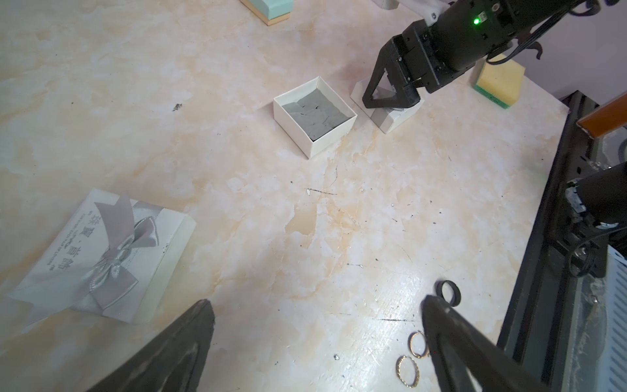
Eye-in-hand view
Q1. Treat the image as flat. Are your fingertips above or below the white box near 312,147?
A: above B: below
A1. B

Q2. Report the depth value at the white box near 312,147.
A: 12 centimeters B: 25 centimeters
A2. B

